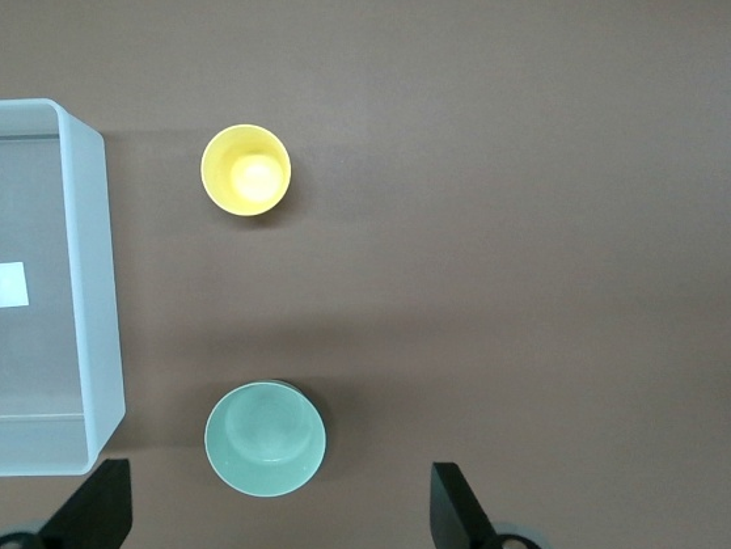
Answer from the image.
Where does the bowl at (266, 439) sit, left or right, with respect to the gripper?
left

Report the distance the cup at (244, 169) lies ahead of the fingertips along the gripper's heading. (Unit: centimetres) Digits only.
35.4

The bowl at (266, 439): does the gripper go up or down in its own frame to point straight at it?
down

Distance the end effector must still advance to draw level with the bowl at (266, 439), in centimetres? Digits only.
37.4

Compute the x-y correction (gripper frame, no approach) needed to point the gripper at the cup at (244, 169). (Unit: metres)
0.061 left / 0.140 up

